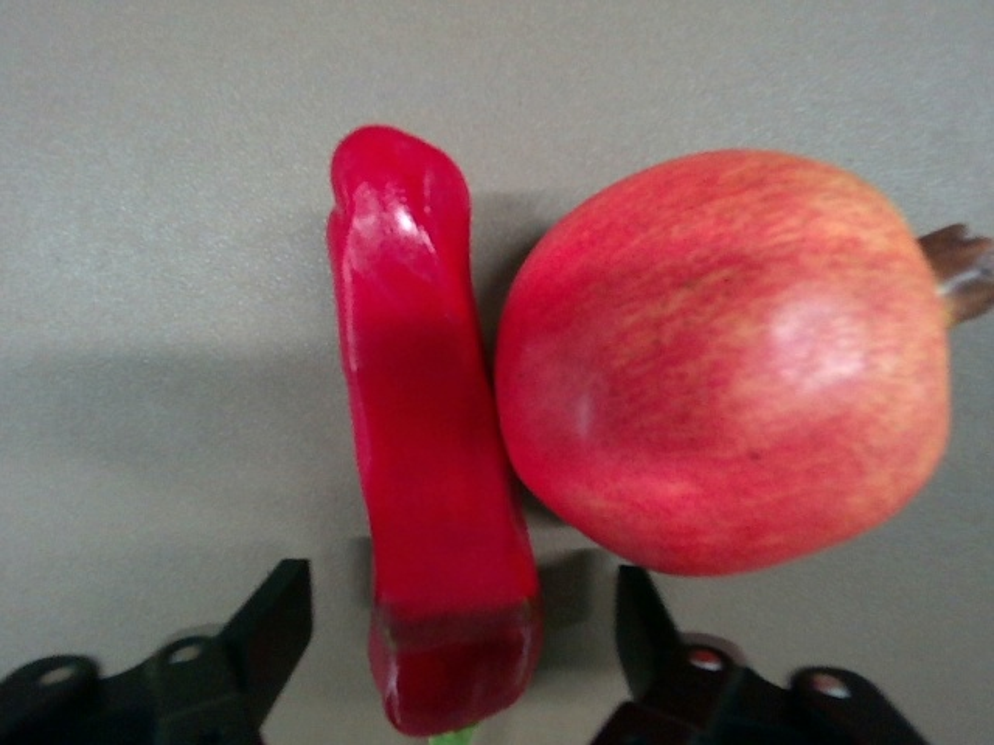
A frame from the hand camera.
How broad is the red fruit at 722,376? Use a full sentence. The width of the red fruit at 722,376 is 0.068 metres.
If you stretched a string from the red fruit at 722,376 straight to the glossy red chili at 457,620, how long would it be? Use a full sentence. The real-world distance between the red fruit at 722,376 and the glossy red chili at 457,620 is approximately 0.079 metres.
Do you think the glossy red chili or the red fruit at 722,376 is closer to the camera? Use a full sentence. Of the glossy red chili and the red fruit at 722,376, the shallower in depth is the red fruit.
